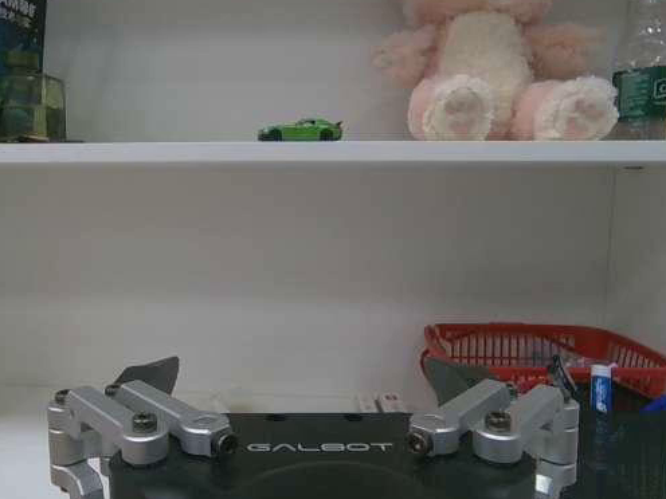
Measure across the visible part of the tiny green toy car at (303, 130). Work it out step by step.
Physical span: about 7.6 cm
Edges: (262, 130), (341, 130)
Apparent span = 341 - 262 = 79 px
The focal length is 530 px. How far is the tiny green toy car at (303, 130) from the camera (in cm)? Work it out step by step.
Distance from the camera = focal length * physical span / apparent span = 530 * 7.6 / 79 = 51.0 cm
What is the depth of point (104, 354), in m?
0.782
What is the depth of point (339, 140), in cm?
51.6
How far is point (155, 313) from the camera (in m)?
0.768
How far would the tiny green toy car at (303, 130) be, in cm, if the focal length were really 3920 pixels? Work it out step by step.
Distance from the camera = focal length * physical span / apparent span = 3920 * 7.6 / 79 = 377.1 cm
